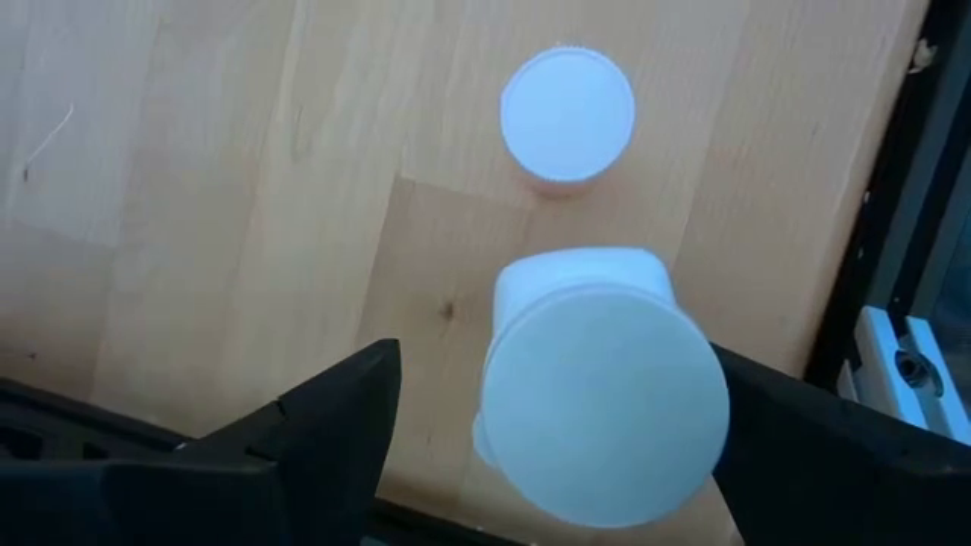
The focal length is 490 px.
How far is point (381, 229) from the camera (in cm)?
16.4
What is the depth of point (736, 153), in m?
0.152
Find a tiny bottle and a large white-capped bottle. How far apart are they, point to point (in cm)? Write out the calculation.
Tiny bottle: pixel (566, 112), depth ≈ 9.5 cm
Large white-capped bottle: pixel (598, 402), depth ≈ 7.4 cm
Gap in the image plane ≈ 5.1 cm
Depth gap = 9.5 - 7.4 = 2.1 cm
Distance = √(gap in the image plane² + depth gap²) = √(5.1² + 2.1²) = 5.5 cm
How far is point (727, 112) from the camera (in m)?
0.151
